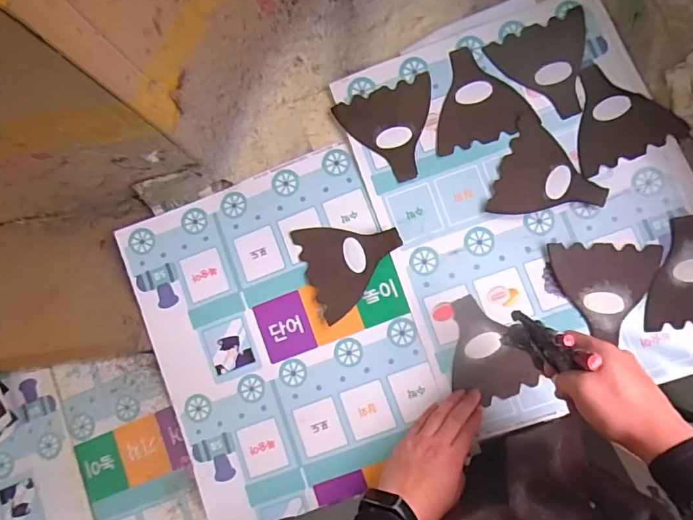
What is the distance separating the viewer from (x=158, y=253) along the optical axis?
0.662 m

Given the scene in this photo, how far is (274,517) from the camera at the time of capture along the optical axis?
603 mm

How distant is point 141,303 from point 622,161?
2.254ft

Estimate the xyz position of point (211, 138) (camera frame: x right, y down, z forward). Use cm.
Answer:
(-17.6, -15.8, 58.6)

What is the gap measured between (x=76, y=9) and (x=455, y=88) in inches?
17.88

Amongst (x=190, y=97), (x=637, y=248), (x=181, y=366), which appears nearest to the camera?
(x=190, y=97)

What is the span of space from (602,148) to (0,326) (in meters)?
0.905

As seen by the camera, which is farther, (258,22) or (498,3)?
(498,3)

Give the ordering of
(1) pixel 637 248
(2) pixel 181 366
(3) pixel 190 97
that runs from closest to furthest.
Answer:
(3) pixel 190 97
(1) pixel 637 248
(2) pixel 181 366

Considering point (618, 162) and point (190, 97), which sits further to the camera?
point (618, 162)

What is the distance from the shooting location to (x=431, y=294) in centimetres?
61.2

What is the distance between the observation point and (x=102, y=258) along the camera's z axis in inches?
26.64

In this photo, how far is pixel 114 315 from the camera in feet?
2.154

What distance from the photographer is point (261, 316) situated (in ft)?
2.082

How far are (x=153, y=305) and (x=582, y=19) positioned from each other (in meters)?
0.714

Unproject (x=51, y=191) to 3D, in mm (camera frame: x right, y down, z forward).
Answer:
(-423, -99, 642)

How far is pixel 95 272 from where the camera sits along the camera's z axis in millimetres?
676

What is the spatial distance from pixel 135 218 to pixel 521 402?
0.607 metres

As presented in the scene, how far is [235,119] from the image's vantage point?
611mm

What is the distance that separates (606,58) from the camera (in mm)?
609

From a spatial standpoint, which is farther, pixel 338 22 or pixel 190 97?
pixel 338 22

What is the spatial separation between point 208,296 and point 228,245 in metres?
0.078

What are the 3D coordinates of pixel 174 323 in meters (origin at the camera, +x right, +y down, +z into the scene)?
(-0.249, 0.092, 0.649)
